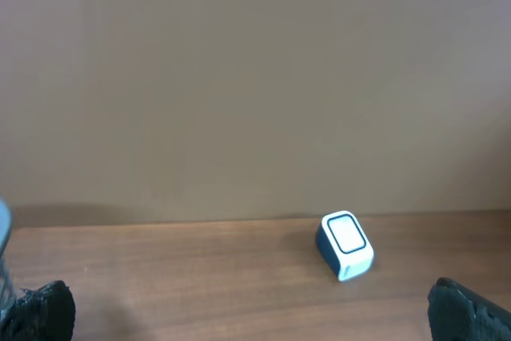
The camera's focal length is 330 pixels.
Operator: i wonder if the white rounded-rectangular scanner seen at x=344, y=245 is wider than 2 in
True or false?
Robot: True
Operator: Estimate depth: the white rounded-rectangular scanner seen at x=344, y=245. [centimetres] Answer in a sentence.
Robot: The camera sees the white rounded-rectangular scanner seen at x=344, y=245 at a depth of 66.5 cm.
